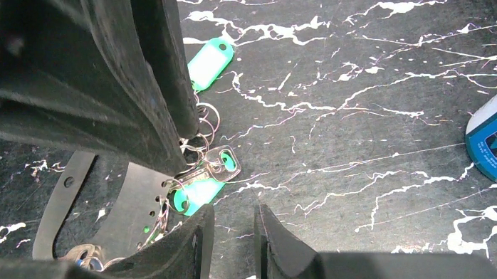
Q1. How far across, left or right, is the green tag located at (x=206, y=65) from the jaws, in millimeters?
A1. Left: 22 millimeters

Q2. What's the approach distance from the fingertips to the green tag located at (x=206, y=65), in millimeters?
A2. 130 millimeters

